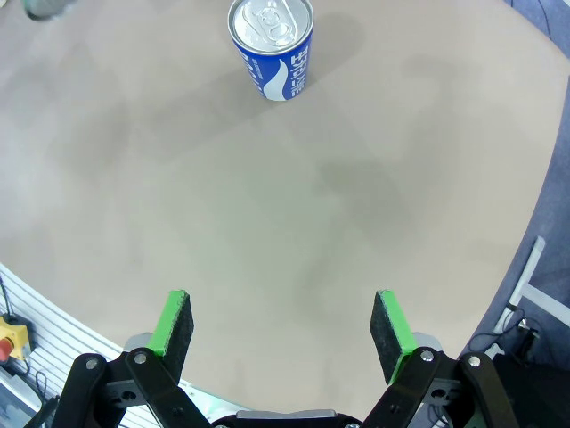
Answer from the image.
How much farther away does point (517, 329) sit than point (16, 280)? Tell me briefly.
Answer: Around 0.705 m deeper.
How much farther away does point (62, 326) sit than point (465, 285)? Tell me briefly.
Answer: Around 0.176 m deeper.
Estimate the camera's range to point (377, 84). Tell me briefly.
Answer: 0.305 m.
